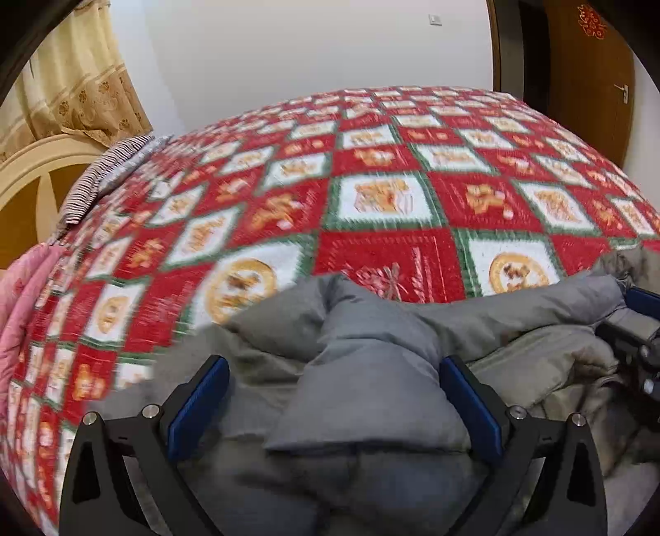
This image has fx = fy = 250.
distance from the spot at x=245, y=115 to the spot at x=119, y=228 (centimeters): 68
larger camera distance the spot at x=119, y=228 or the spot at x=438, y=421: spot at x=119, y=228
nearer to lens (the spot at x=425, y=189 / the spot at x=245, y=115): spot at x=425, y=189
the spot at x=539, y=210 camera distance (centimeters): 17
point-to-point distance the spot at x=425, y=189–the spot at x=234, y=310 (centimeters): 19
direct distance the spot at x=415, y=182–the spot at x=539, y=210 (centimeters): 13
farthest of the spot at x=234, y=310 and the spot at x=415, y=182: spot at x=415, y=182
